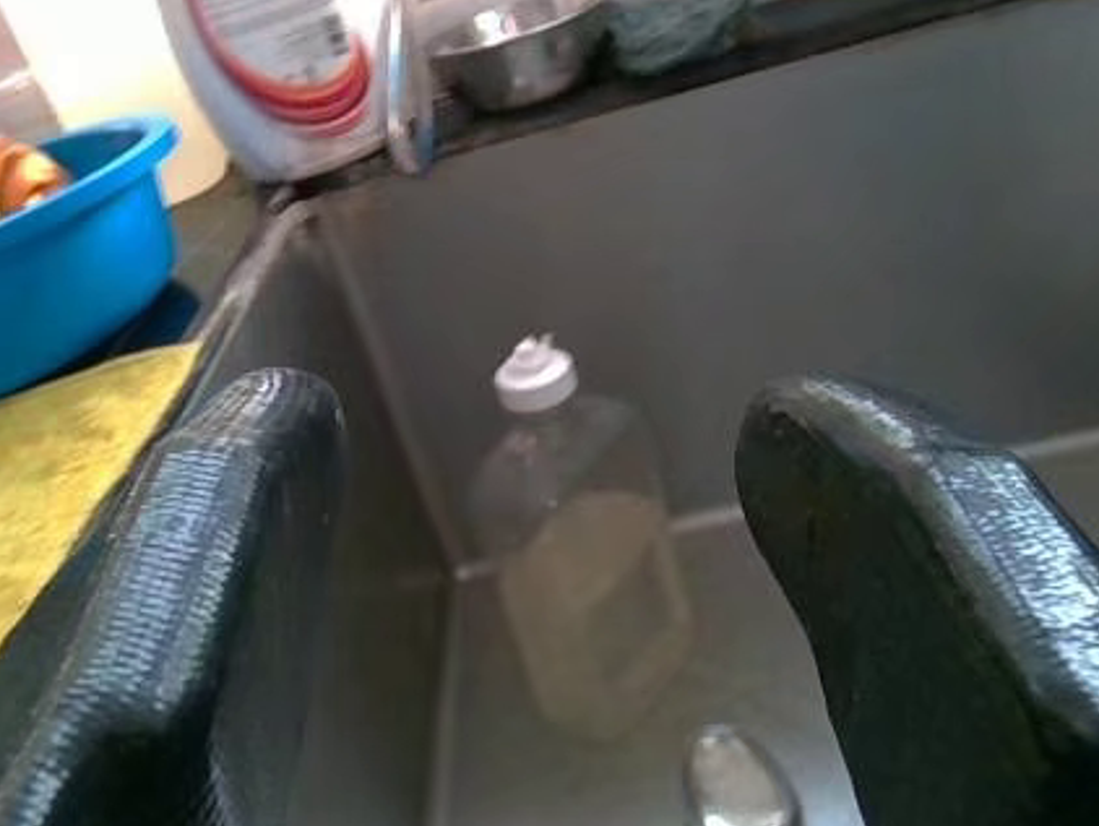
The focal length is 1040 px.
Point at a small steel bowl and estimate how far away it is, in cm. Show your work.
Pixel: (516, 53)
Edge pixels: (442, 78), (606, 26)
Apparent size = sqrt((606 - 442)^2 + (78 - 26)^2) = 172 px
Real size: about 7.4 cm
Depth = focal length * real size / apparent size = 1040 * 7.4 / 172 = 44.7 cm
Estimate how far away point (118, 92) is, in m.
0.46
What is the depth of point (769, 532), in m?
0.10
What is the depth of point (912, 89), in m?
0.42
